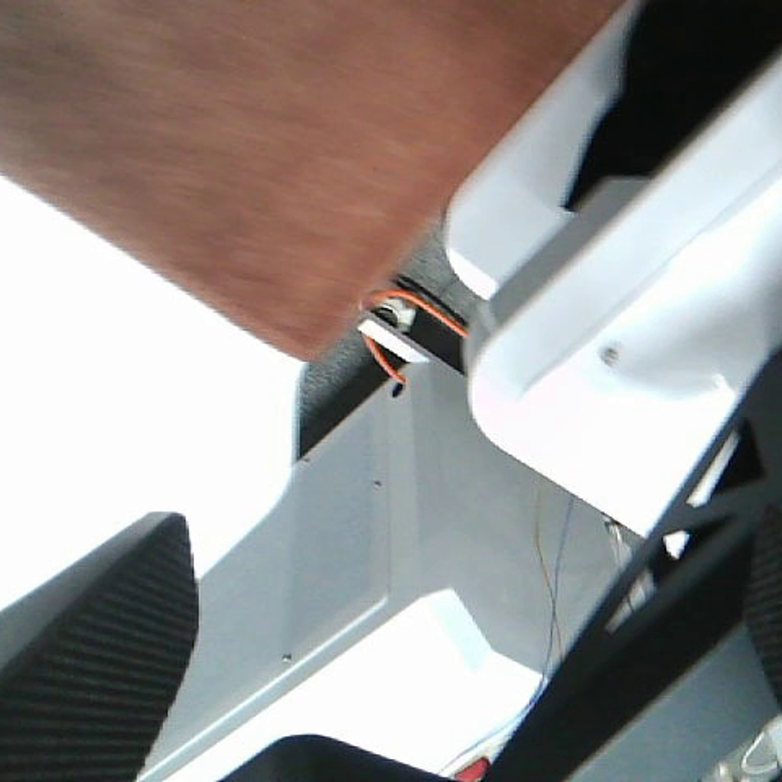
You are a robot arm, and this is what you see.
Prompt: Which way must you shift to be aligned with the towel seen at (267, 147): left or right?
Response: Left, as far as I can tell.

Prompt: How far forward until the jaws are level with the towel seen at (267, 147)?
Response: About 0.071 meters.

